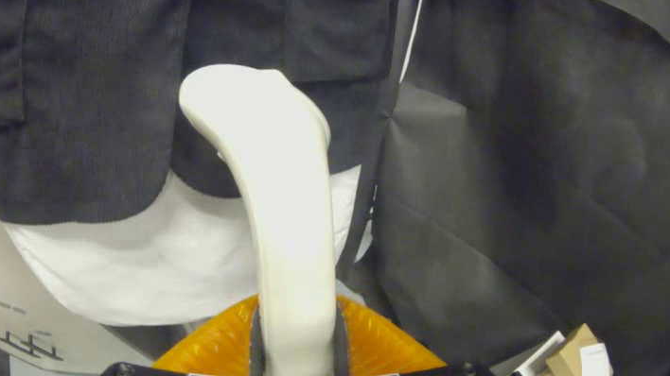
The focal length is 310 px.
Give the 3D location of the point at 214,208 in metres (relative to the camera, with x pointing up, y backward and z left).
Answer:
(-0.019, -0.229, 0.095)

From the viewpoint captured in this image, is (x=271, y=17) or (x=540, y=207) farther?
(x=540, y=207)

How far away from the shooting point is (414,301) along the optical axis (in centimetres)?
94.0

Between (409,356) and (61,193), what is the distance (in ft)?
0.757

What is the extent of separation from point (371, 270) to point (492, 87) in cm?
80.0

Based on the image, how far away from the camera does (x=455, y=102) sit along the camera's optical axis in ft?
2.240

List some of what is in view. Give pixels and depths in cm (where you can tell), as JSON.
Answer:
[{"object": "soft white garment", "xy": [142, 265]}, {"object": "garment steamer", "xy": [281, 210]}, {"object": "dark jacket", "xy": [114, 68], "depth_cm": 13.6}]

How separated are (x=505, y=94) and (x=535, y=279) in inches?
19.66

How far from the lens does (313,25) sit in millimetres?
192

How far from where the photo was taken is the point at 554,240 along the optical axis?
1.761ft

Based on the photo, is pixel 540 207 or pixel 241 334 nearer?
pixel 241 334

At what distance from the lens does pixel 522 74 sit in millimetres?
501

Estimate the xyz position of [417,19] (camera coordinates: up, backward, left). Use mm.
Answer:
(505, -667, -234)

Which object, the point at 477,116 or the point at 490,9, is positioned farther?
the point at 477,116

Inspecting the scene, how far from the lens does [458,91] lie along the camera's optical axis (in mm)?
663

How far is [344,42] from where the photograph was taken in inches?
8.35

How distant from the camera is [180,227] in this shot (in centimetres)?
22.0

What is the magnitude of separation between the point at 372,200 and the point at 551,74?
688 mm
